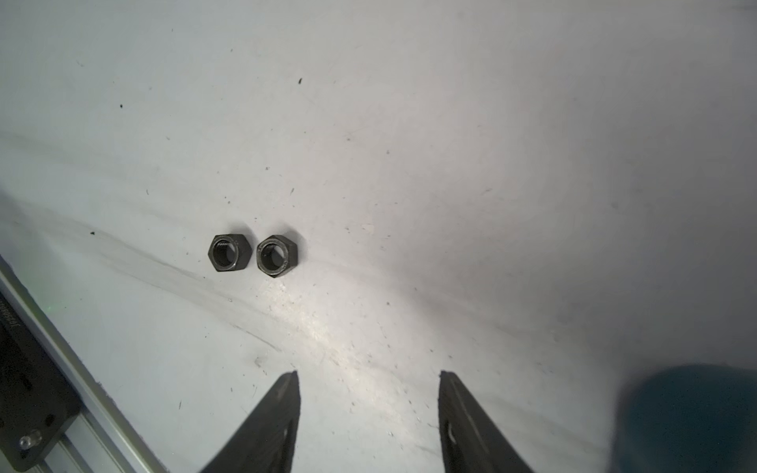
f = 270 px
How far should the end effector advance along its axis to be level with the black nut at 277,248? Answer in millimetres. Approximately 93 millimetres.
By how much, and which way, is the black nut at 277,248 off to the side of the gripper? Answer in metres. 0.064 metres left to line up with the black nut at 277,248.
